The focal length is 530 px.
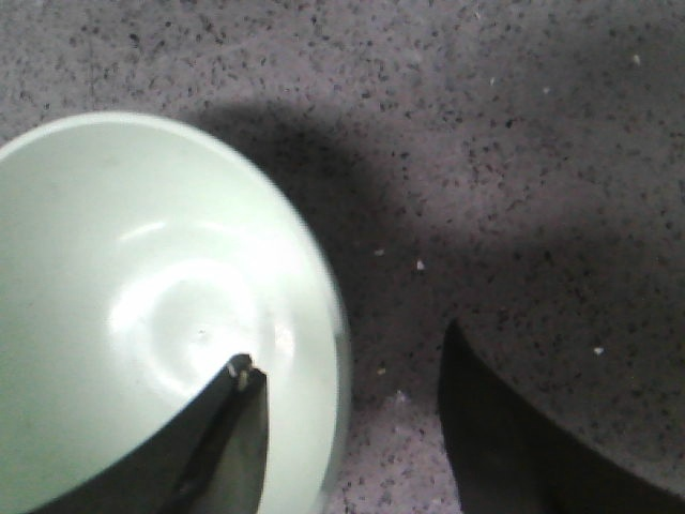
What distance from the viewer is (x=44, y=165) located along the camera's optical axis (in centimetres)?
14.9

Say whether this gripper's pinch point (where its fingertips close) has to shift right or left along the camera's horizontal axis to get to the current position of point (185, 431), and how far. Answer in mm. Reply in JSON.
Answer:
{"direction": "left", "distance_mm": 27}

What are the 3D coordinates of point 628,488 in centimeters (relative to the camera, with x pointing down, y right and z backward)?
(2.9, 3.5, -6.3)

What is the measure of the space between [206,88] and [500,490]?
0.170 meters

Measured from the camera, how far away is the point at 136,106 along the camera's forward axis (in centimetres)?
20.0

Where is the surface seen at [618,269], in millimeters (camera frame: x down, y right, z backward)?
(8, 85, -161)

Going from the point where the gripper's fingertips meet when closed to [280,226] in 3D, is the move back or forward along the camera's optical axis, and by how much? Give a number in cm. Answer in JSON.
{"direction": "forward", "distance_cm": 4.1}

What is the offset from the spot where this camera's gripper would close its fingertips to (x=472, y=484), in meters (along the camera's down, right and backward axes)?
(0.005, 0.018, 0.034)

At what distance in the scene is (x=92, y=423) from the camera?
0.187 metres

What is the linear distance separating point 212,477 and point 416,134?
0.433 ft

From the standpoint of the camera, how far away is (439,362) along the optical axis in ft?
0.336

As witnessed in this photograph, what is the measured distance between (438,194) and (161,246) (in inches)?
3.86

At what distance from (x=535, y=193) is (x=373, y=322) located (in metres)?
0.067

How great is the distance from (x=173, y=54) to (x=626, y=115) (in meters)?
0.156

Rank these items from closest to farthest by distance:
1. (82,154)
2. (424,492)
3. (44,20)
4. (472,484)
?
(472,484) < (82,154) < (424,492) < (44,20)

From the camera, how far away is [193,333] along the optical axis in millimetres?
191

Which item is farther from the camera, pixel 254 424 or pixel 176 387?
pixel 176 387

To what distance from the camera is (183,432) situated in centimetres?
8.1

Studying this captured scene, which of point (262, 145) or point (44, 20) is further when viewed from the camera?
point (44, 20)

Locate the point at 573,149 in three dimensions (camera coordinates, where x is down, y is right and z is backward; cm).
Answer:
(-3.0, 7.3, -16.5)

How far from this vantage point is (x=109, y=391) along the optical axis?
0.192 metres

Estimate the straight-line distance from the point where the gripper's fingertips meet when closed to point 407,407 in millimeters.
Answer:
65

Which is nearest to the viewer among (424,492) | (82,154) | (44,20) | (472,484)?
(472,484)

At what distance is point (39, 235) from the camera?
0.554 ft

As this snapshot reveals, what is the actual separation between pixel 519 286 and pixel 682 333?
47 mm

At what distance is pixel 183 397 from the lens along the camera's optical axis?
7.46 inches

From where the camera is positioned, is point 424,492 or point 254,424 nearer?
point 254,424
